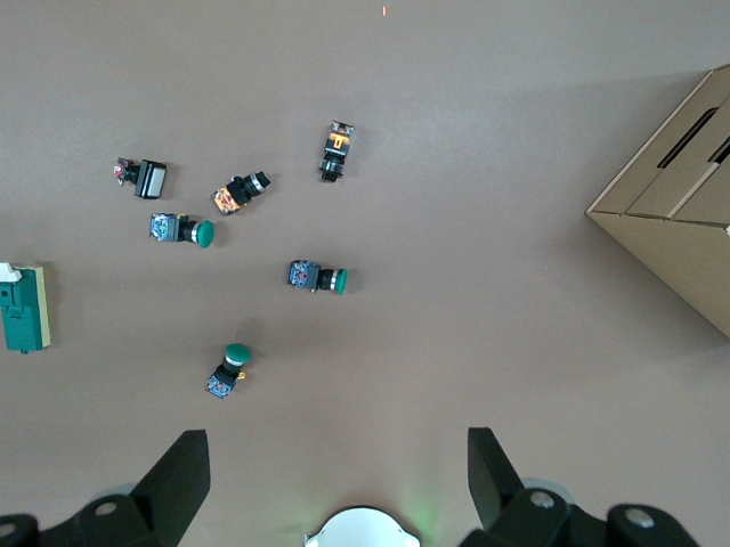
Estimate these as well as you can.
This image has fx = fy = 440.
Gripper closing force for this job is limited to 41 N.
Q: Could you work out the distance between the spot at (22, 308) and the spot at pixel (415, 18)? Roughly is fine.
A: around 665 mm
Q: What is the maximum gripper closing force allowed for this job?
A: The maximum closing force is 41 N.
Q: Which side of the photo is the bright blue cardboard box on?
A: The right, but it's brown, not blue.
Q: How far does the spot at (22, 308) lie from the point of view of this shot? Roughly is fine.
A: around 609 mm
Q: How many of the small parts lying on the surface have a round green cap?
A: Three parts.
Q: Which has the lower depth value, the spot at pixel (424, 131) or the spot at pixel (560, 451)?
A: the spot at pixel (424, 131)
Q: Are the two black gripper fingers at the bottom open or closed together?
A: The gripper fingers are open, with a wide gap between them.
